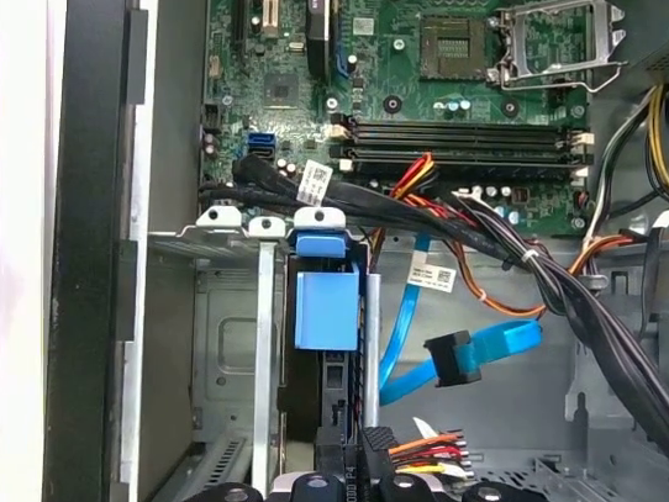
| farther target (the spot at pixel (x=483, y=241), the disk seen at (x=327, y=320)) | spot at pixel (x=483, y=241) |
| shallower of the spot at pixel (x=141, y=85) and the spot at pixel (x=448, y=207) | spot at pixel (x=141, y=85) |
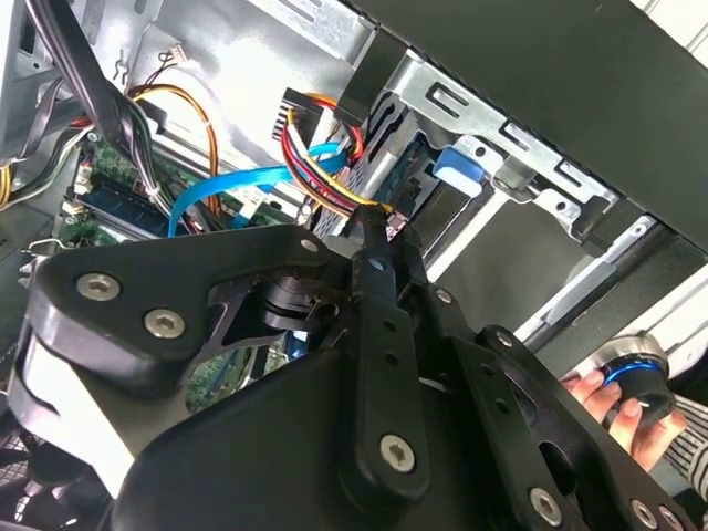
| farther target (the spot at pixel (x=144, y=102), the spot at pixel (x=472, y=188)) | spot at pixel (x=144, y=102) |
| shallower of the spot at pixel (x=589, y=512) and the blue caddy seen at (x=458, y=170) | spot at pixel (x=589, y=512) |
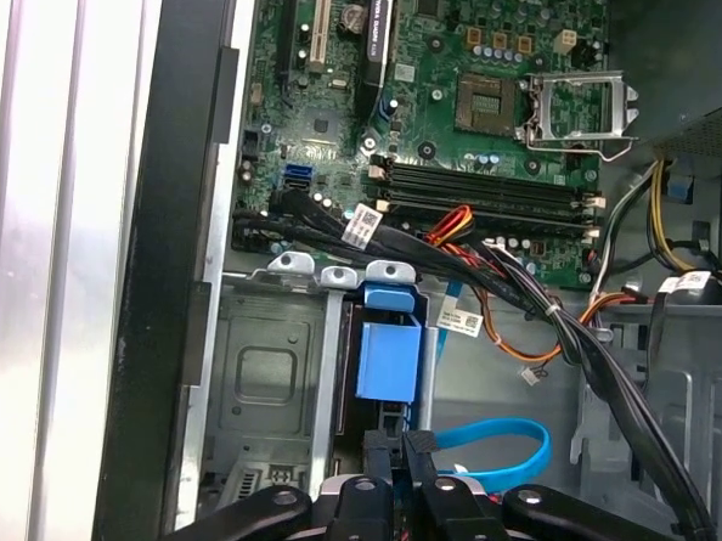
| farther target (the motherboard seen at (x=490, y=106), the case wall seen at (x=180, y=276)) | motherboard |
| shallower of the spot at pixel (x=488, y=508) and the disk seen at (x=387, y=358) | spot at pixel (x=488, y=508) |
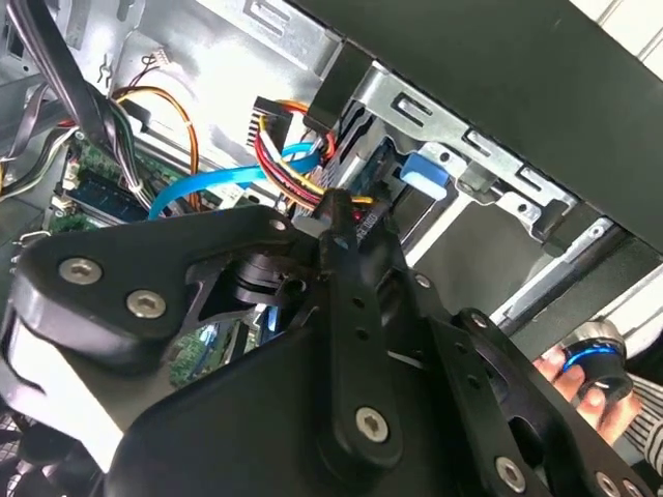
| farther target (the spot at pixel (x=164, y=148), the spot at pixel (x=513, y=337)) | spot at pixel (x=164, y=148) |
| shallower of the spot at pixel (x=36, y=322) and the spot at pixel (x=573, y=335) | spot at pixel (x=36, y=322) |
